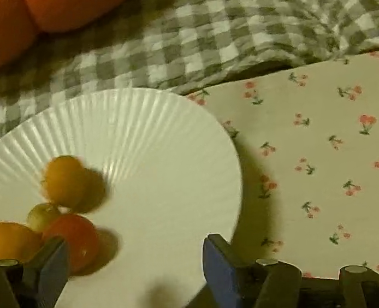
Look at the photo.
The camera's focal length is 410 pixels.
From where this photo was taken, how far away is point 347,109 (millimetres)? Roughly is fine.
Approximately 286 millimeters

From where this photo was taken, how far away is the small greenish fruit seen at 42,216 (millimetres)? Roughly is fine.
Approximately 255 millimeters

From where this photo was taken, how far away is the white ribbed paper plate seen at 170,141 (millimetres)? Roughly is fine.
Approximately 277 millimeters

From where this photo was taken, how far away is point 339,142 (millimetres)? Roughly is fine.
Approximately 274 millimeters

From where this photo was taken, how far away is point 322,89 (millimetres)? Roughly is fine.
Approximately 296 millimeters

